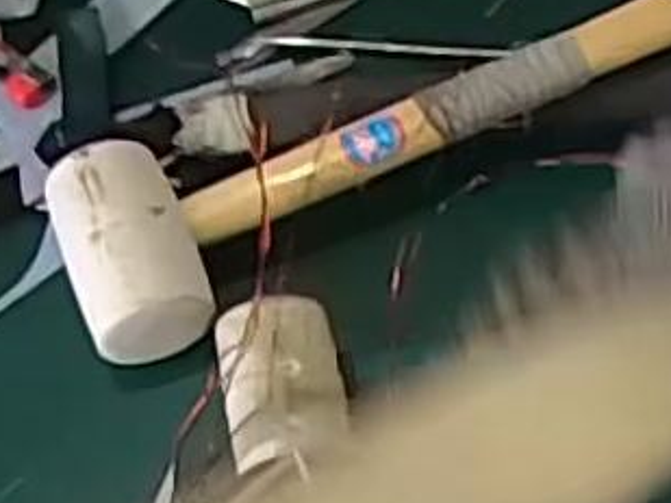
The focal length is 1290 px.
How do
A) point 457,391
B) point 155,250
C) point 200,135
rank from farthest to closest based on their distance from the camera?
1. point 200,135
2. point 155,250
3. point 457,391

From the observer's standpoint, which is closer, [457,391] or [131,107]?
[457,391]

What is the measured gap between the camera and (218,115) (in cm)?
58.6

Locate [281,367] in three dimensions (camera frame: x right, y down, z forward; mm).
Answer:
(-21, 45, 505)

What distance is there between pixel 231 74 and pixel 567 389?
0.393 meters

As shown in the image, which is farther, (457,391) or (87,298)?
(87,298)

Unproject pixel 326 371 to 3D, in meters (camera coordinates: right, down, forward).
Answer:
(-0.003, 0.048, 0.510)

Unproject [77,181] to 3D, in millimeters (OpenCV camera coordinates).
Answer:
(-109, -30, 550)

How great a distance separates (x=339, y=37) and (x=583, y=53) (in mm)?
129

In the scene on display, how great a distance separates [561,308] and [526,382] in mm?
19

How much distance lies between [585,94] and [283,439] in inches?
8.17

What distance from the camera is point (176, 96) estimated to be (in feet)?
2.078

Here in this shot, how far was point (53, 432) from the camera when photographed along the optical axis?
1.824ft

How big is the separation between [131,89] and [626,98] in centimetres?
24.2

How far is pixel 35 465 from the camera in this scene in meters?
0.552

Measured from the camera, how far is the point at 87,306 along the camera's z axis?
1.773ft

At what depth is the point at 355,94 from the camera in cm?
57.5

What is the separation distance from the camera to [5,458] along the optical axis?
0.553m

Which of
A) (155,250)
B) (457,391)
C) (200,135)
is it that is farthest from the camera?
(200,135)

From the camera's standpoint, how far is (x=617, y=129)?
0.571m

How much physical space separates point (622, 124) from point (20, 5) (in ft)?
0.871

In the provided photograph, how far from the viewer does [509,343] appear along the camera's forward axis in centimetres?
27.3

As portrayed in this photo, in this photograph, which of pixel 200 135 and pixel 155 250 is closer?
pixel 155 250
